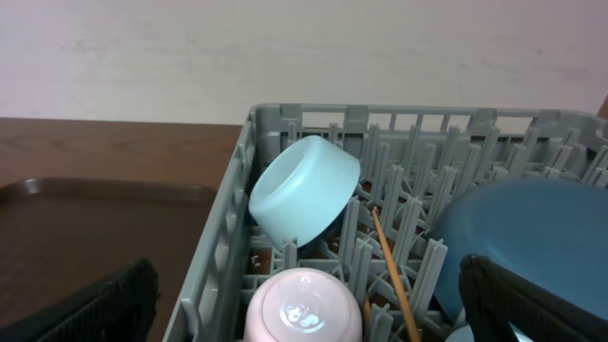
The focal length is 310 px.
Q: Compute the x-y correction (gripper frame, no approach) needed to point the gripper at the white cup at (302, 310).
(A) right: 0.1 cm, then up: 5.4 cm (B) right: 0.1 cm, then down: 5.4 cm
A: B
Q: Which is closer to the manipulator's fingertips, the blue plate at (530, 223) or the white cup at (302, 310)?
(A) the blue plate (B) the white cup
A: B
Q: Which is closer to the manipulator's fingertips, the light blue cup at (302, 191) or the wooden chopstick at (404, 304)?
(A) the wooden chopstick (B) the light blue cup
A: B
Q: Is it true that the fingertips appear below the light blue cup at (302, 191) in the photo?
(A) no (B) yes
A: B
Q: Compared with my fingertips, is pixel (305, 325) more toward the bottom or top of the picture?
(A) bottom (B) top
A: A
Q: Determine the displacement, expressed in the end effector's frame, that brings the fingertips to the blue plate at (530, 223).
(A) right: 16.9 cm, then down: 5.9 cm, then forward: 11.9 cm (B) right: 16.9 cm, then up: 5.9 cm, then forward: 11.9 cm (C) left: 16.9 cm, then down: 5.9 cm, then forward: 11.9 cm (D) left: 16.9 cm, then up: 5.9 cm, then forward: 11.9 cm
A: A
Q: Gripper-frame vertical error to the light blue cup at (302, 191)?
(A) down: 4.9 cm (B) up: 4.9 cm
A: A
